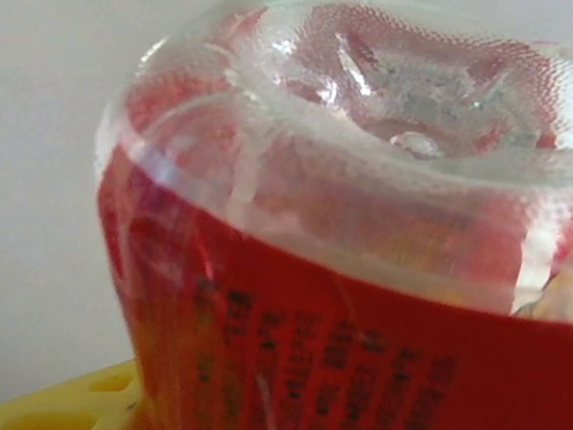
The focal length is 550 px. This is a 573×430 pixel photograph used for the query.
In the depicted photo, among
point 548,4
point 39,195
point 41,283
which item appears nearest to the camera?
point 548,4

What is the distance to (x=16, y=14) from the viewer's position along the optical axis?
0.633 feet

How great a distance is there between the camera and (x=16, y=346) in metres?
0.271

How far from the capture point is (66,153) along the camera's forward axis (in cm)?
21.2

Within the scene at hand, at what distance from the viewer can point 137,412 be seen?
0.074 meters

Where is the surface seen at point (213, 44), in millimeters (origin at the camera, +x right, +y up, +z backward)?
(-22, 52, -166)

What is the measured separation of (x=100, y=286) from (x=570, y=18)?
20.0 centimetres

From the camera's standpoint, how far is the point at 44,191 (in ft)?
0.734

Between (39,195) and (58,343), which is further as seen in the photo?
(58,343)

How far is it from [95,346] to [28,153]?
0.091 meters

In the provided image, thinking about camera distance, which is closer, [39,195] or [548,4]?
[548,4]

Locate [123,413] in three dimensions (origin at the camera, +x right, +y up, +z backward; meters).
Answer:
(-0.021, -0.026, -0.074)

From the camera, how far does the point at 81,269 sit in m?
0.236

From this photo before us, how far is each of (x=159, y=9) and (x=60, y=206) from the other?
93 millimetres

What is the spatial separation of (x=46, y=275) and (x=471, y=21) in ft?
0.648

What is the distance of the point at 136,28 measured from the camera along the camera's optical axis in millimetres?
181

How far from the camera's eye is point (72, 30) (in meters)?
0.189

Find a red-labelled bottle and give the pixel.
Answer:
(377, 387)
